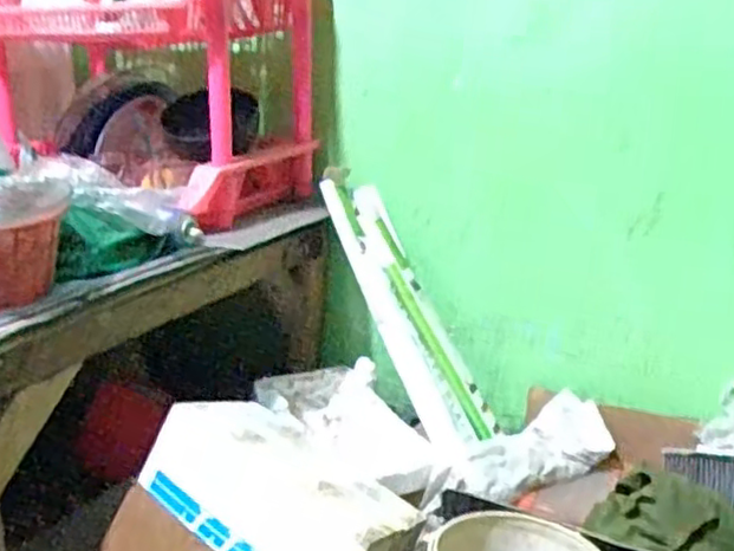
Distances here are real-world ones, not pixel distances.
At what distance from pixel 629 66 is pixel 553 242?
10.53 inches

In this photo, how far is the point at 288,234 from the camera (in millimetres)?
1193

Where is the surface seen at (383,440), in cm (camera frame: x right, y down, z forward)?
(2.3, 23.8, 114.9)

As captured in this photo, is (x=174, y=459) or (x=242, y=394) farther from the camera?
(x=242, y=394)

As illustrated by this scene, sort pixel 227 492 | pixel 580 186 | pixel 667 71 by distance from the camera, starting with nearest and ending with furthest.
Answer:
pixel 227 492
pixel 667 71
pixel 580 186

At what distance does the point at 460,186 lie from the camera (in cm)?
122.6

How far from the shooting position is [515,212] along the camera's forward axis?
1202 millimetres

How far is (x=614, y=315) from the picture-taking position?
118.6cm

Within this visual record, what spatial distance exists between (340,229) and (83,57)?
586 mm

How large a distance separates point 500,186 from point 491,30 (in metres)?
0.226

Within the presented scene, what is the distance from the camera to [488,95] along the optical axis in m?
1.178

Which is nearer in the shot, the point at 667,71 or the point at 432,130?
the point at 667,71

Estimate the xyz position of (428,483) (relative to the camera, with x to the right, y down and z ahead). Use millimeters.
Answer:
(81, 277, 1066)

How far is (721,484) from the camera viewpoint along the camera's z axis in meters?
0.926

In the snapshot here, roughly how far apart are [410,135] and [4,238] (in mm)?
685

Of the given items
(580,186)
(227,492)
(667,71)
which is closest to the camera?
(227,492)

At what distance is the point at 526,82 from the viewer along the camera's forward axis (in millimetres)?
1149

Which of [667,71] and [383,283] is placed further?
[383,283]

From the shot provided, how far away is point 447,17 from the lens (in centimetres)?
117.7

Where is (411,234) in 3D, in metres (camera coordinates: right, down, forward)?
(0.070, -0.065, 1.263)

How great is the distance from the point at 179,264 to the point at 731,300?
735mm

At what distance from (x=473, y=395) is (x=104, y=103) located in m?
0.697

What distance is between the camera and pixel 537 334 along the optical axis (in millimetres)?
1231
